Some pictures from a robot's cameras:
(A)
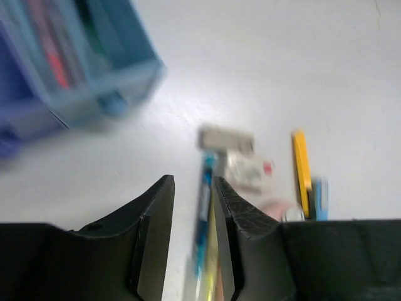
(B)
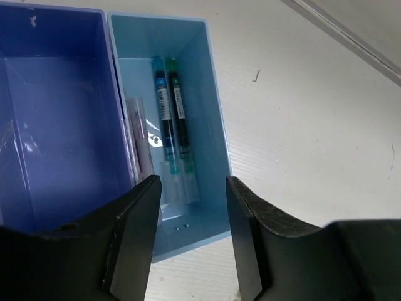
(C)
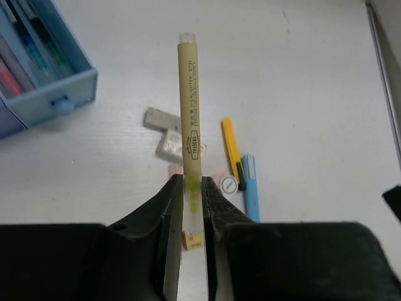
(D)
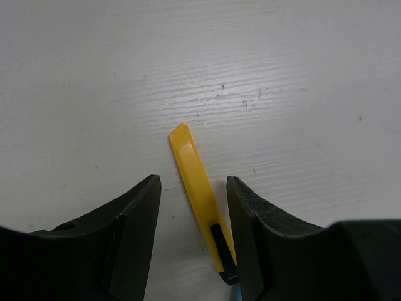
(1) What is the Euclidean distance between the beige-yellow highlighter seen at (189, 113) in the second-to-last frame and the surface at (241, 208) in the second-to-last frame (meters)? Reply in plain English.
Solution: I get 0.233 m.
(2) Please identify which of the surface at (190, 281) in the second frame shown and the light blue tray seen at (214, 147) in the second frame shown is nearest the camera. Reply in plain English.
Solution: Pretty sure it's the light blue tray seen at (214, 147) in the second frame shown.
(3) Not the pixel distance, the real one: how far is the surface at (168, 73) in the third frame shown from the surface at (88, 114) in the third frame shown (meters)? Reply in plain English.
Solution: Around 0.115 m.
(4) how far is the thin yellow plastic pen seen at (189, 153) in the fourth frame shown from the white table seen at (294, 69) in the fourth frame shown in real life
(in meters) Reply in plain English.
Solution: Around 0.093 m.
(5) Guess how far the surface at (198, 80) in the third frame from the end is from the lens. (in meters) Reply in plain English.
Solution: Approximately 0.210 m.
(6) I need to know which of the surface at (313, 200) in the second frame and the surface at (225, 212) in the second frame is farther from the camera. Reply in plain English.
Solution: The surface at (313, 200) in the second frame lies farther out.
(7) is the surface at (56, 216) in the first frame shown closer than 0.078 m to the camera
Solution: No.
